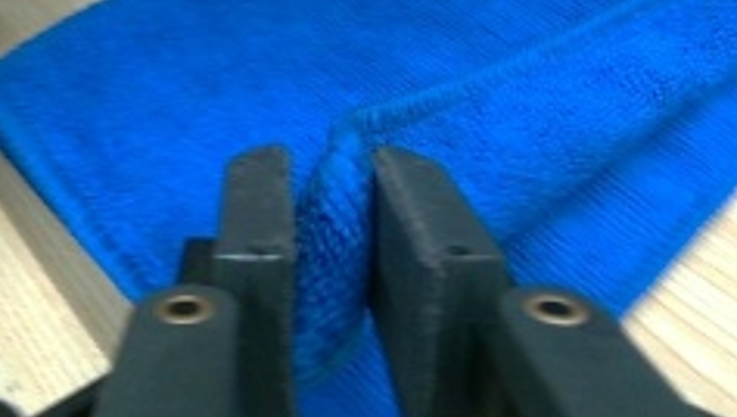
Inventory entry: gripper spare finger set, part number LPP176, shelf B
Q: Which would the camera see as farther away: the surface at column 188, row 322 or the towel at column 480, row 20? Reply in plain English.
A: The towel at column 480, row 20 is the farther one.
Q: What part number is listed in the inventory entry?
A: Part number LPP176
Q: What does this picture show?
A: It shows a dark robot gripper holding a fold of blue cloth on a light wooden surface.
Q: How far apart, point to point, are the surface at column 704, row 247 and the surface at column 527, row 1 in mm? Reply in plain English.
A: Looks like 81 mm.
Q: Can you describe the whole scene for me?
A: A dark two-fingered gripper is pinching a fold of bright blue cloth. The cloth is spread over a pale wooden surface, and the picture is rather blurry.
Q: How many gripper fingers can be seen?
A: Two gripper fingers can be seen.
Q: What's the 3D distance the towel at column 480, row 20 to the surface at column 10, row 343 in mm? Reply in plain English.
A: Around 145 mm.
